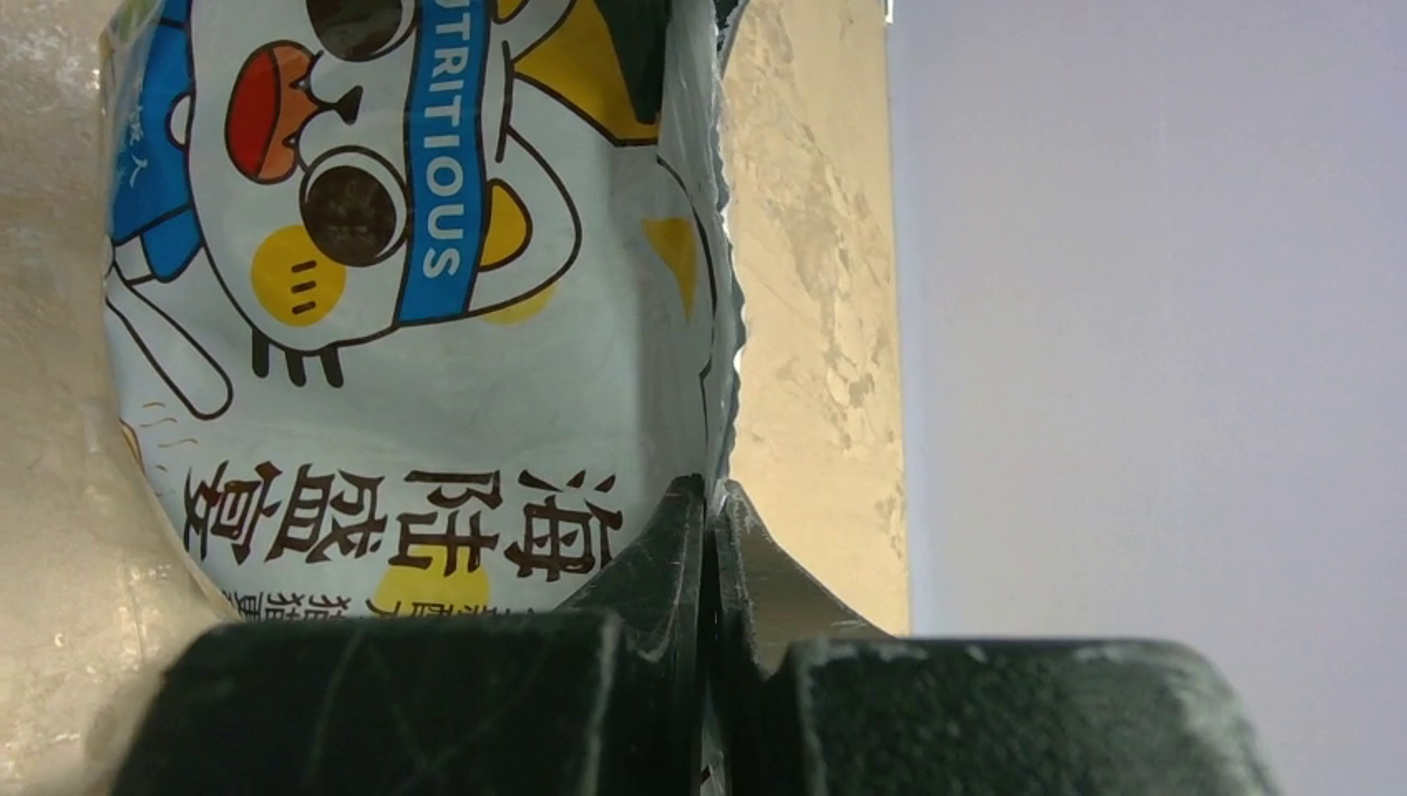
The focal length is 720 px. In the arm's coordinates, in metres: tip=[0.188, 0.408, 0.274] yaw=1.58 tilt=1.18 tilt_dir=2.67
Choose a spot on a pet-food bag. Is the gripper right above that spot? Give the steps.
Pet-food bag: pixel (422, 310)
Spot straight below the gripper: (613, 533)
Gap right in the picture ≈ -0.035 m
Gap up in the picture ≈ 0.051 m
Picture right, in the arm's axes = (cos(yaw), sin(yaw)) = (cos(1.58), sin(1.58)) = (-0.009, 1.000)
Picture up, in the arm's axes = (-sin(yaw), cos(yaw)) = (-1.000, -0.009)
Move = gap right · picture right + gap up · picture up = -0.035 · (-0.009, 1.000) + 0.051 · (-1.000, -0.009) = (-0.051, -0.035) m
Goal = tip + move = (0.188, 0.408) + (-0.051, -0.035) = (0.137, 0.373) m
Distance to move = √((-0.051)² + (-0.035)²) = 0.062 m
Lined up (within 0.02 m)? 0.062 ≥ 0.02, so no
